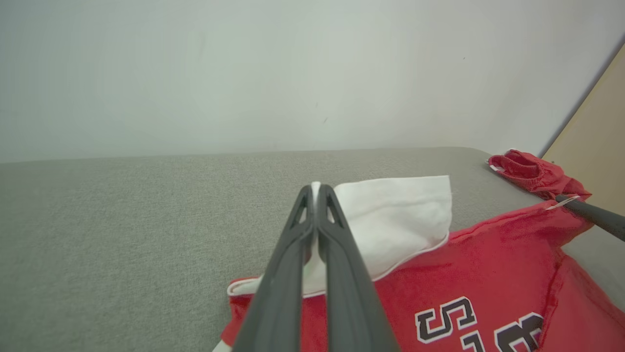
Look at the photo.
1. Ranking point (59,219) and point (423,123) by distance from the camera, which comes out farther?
point (423,123)
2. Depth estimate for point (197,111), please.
44.5 centimetres
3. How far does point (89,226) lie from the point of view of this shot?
19.5 centimetres
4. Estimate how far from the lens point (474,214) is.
33.9 centimetres
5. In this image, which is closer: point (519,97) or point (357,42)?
point (357,42)
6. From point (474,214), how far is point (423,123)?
42.0 centimetres
